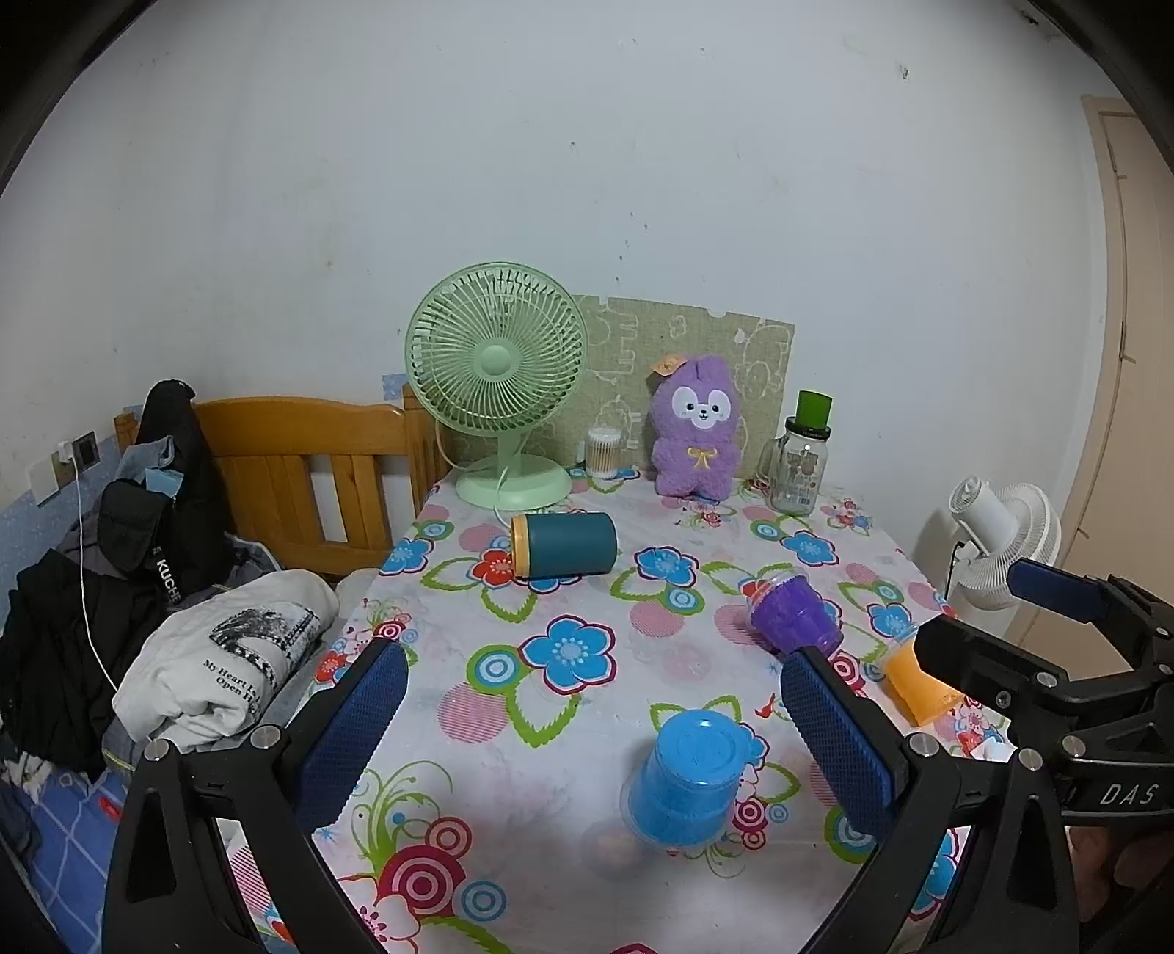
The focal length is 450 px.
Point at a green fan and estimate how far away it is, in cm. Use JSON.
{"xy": [495, 349], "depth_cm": 47.3}
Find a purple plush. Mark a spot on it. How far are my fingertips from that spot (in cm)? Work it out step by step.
Where the fingertips would meet: at (590, 629), depth: about 13.1 cm
Purple plush: at (695, 405), depth: about 65.1 cm
Ahead = object depth - fingertip depth = 65.1 - 13.1 = 52.0 cm
Right of the fingertips: about 15.5 cm
Down from the fingertips: about -19.4 cm
Total distance = sqrt(ahead^2 + right^2 + down^2) = sqrt(52.0^2 + 15.5^2 + (-19.4)^2) = 57.6 cm
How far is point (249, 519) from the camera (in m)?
0.773
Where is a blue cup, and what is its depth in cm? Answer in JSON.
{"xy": [679, 800], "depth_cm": 20.6}
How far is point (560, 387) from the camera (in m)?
0.534
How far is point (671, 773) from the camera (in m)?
0.205
